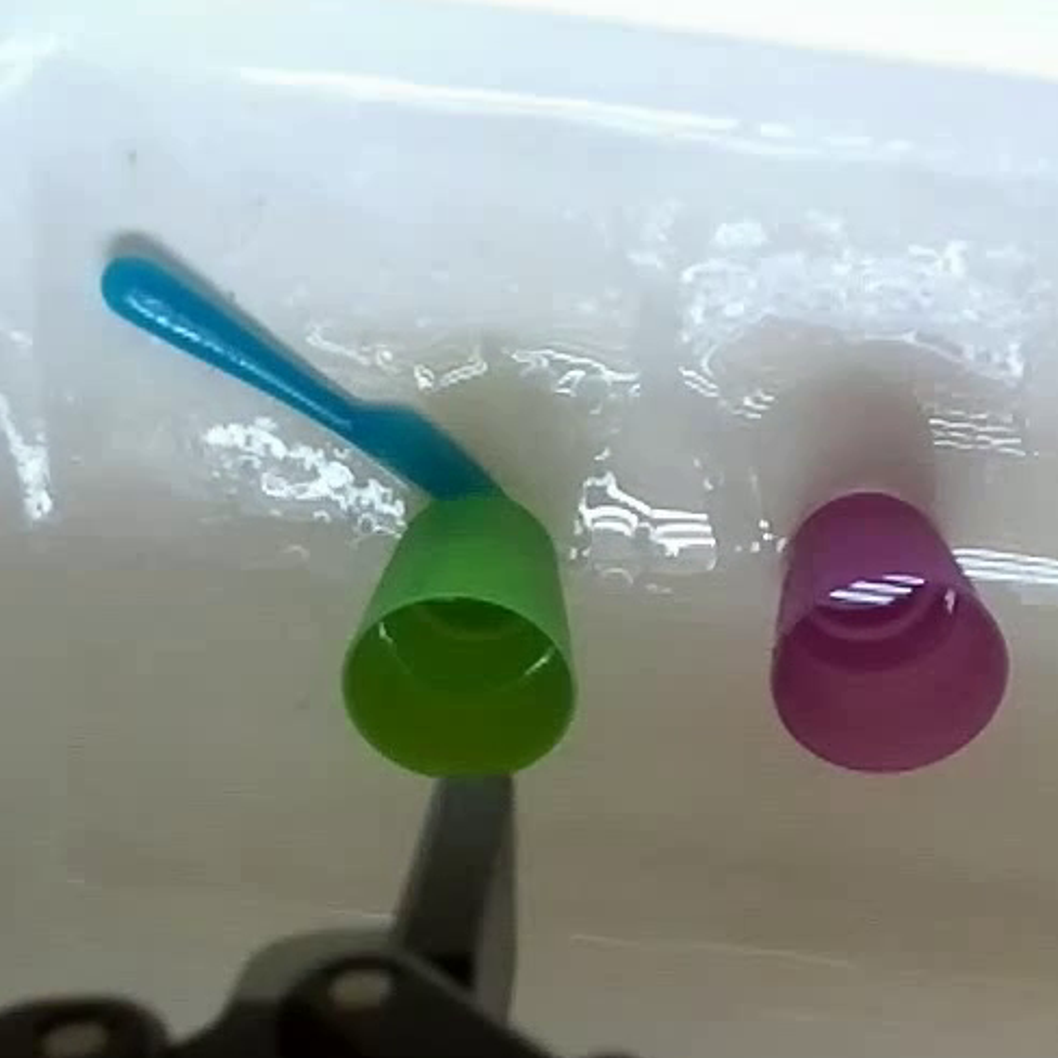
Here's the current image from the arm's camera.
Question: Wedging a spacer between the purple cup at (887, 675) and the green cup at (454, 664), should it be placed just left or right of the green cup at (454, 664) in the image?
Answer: Right.

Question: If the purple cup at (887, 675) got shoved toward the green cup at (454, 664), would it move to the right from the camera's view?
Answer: No.

